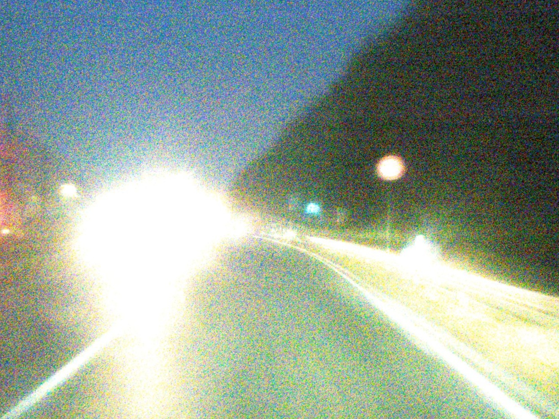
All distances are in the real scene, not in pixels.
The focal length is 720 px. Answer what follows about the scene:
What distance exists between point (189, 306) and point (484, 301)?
590 centimetres

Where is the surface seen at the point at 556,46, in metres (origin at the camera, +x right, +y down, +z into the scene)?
(5.35, -2.99, 13.85)

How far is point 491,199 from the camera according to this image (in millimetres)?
25509

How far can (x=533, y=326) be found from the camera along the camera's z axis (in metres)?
7.84

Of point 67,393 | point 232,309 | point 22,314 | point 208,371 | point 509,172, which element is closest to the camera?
point 67,393

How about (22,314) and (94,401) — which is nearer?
(94,401)

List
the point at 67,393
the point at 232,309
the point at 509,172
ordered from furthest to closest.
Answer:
the point at 509,172
the point at 232,309
the point at 67,393

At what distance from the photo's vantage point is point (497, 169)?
74.4ft

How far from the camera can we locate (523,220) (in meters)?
22.0

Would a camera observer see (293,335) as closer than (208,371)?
No

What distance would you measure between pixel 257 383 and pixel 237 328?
12.0 feet

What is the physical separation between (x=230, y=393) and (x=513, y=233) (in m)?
16.7

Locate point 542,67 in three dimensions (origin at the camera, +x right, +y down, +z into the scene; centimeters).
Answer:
(537, -276, 1469)

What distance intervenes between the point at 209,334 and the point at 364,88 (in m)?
10.5

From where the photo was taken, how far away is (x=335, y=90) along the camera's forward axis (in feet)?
62.6

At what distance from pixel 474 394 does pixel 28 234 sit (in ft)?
154

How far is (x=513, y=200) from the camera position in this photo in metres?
22.8

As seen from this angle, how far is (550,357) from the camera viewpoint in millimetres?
7014

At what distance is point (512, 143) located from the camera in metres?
22.4

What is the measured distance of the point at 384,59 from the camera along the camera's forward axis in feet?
62.0

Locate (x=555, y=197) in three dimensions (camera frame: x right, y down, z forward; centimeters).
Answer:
(838, -35, 2173)

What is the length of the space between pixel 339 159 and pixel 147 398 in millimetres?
13399

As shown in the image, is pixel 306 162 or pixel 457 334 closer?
pixel 457 334
